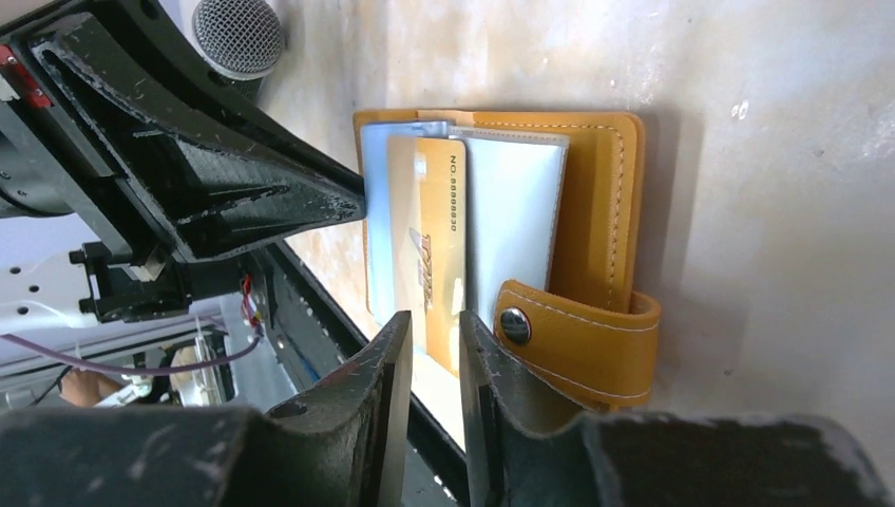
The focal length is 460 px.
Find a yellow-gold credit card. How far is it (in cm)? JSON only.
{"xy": [426, 161], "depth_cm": 16.0}
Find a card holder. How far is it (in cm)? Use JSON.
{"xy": [588, 349], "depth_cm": 10.5}
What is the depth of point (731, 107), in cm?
8.8
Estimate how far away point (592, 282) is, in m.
0.12
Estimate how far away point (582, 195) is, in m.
0.11
